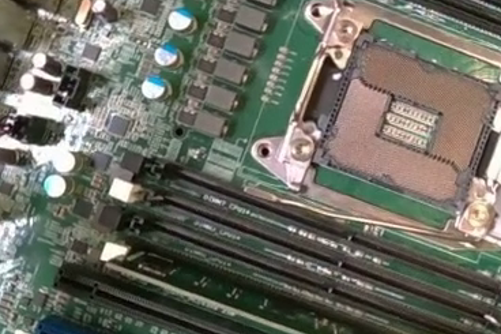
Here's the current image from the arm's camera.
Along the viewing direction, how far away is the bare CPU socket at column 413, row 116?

20 cm

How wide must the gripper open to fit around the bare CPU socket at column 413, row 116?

6 cm

